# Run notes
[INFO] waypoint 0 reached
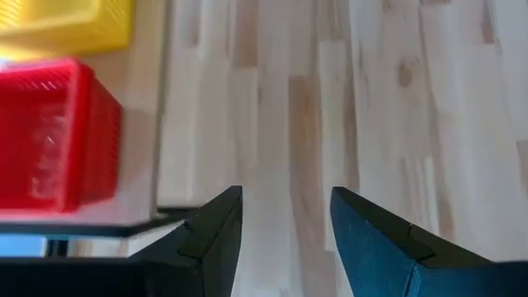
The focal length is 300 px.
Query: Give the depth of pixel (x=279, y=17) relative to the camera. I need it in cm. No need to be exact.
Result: About 43 cm
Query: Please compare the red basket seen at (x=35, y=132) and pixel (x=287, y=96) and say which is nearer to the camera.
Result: The red basket seen at (x=35, y=132)
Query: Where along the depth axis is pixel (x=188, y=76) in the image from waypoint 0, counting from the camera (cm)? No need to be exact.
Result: About 44 cm
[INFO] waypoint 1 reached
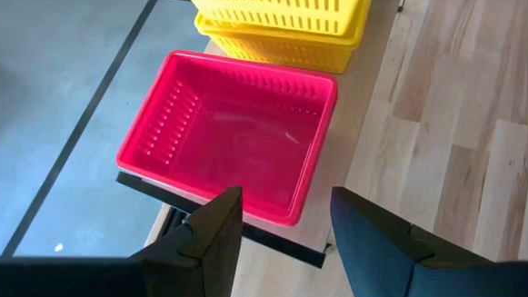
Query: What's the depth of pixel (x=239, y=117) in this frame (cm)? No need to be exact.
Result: About 29 cm
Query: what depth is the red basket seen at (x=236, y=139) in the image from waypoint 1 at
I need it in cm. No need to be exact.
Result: About 29 cm
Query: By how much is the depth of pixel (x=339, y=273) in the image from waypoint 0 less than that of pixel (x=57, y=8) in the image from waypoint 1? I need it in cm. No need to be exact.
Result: 169 cm
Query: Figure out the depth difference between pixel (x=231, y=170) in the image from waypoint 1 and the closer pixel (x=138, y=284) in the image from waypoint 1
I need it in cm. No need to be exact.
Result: About 24 cm
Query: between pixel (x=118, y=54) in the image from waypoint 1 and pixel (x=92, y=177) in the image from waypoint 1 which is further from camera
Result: Pixel (x=118, y=54) in the image from waypoint 1
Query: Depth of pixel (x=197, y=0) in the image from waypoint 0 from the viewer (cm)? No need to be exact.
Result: About 46 cm
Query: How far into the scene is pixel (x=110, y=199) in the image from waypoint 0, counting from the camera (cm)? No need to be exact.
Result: About 26 cm
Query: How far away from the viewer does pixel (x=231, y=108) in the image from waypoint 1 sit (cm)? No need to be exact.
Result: About 30 cm
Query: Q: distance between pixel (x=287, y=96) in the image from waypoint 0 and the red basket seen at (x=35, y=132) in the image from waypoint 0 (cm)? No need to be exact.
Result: About 29 cm
